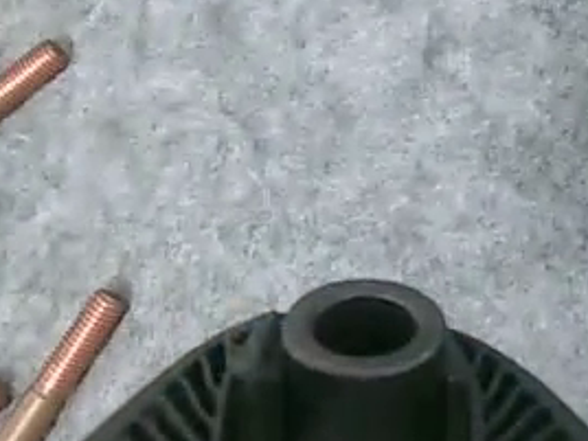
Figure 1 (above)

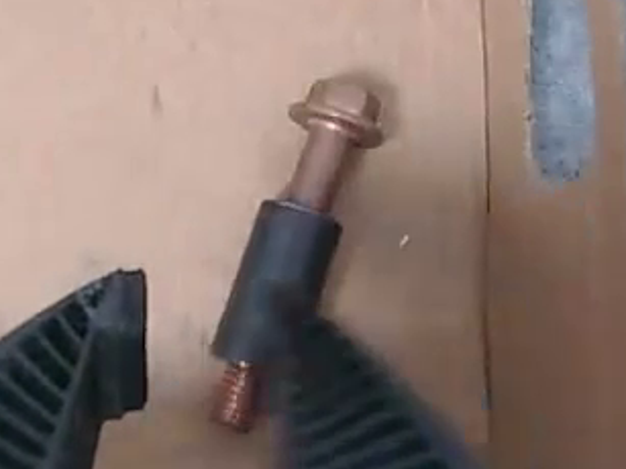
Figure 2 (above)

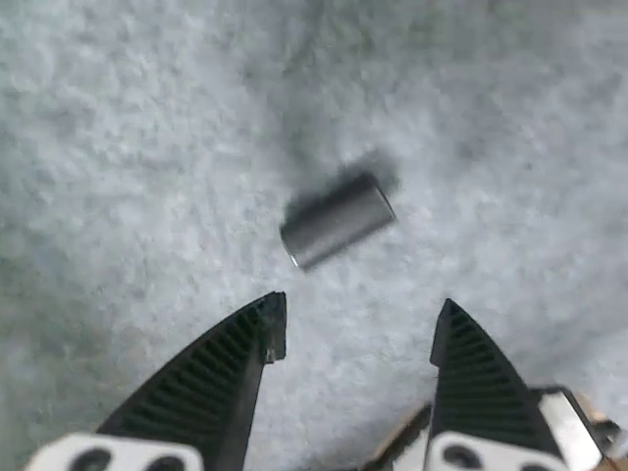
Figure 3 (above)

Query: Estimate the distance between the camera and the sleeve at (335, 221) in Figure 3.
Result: The depth is 13.4cm.
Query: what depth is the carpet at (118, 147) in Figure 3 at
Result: I'd say 12.9cm.
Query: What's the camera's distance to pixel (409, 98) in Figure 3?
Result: About 13.1cm from the camera.
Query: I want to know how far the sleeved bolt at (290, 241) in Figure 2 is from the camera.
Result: It's roughly 18.7cm from the lens.
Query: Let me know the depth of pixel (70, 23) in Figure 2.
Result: Its depth is about 20.5cm.
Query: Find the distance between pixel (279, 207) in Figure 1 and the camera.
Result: Pixel (279, 207) in Figure 1 sits about 25.0cm away.
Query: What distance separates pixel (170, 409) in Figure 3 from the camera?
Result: That's 8.6cm.
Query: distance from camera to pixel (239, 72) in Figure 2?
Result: I'd say 20.7cm.
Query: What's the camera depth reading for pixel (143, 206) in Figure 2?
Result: About 20.1cm.
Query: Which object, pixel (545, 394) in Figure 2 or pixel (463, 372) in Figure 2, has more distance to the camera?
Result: Pixel (463, 372) in Figure 2 is the more distant one.
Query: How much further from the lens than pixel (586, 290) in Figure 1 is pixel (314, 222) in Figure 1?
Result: Estimated 3.4cm.
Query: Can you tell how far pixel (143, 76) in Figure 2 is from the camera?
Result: 20.5cm, roughly.
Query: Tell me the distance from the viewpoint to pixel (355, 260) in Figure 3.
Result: Close to 16.3cm.
